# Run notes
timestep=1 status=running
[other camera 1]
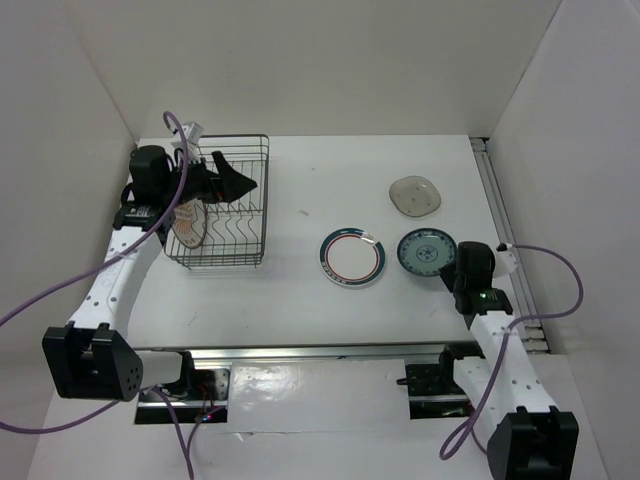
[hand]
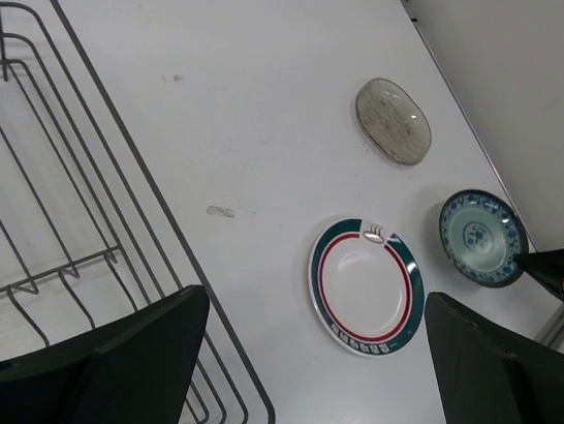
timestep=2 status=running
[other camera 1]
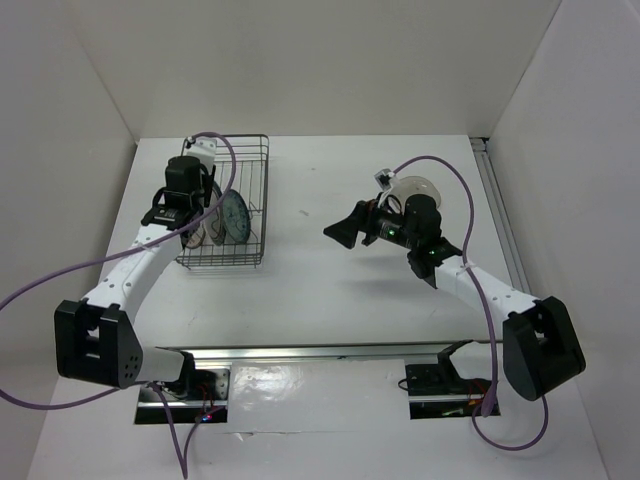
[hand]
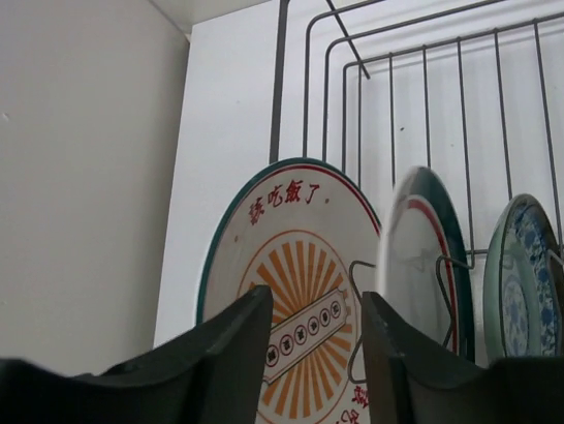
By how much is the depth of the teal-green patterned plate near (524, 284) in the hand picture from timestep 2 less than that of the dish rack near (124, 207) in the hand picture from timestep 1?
0.130 meters
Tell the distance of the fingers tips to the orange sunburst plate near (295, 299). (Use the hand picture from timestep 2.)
0.106 meters
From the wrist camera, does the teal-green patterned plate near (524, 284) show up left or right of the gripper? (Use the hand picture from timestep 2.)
Right
